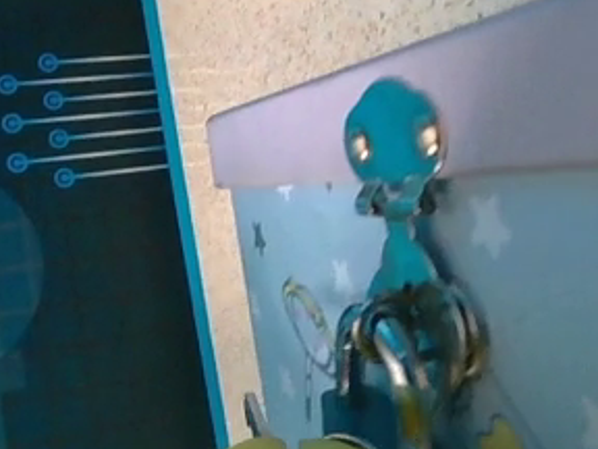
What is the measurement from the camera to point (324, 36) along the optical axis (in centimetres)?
40.6

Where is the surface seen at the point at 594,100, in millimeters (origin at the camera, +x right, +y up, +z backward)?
(24, 10, -66)

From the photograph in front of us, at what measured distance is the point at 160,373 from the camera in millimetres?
736

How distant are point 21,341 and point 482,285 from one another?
2.192 ft

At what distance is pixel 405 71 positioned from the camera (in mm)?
90

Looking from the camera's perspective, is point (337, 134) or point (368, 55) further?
point (368, 55)

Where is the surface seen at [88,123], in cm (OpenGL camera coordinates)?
(-19.6, 9.4, -74.9)

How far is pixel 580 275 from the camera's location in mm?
74

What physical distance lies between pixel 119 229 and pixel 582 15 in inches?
27.71

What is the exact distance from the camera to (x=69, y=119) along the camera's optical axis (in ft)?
2.437

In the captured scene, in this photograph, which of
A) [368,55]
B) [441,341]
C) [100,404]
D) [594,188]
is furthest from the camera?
[100,404]

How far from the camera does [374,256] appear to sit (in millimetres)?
105

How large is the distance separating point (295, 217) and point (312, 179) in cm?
1.2

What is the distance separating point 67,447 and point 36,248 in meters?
0.173

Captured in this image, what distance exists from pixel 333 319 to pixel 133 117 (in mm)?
675

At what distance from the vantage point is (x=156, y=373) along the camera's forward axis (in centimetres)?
73.4

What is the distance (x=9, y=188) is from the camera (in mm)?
714

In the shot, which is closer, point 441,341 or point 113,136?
point 441,341

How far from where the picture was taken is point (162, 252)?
2.477 feet

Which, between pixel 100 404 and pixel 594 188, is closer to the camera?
pixel 594 188

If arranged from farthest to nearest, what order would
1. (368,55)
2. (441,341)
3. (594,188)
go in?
(368,55) → (441,341) → (594,188)

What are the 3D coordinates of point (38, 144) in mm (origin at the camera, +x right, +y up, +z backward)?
(-236, 73, -729)

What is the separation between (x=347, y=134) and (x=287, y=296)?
44 mm
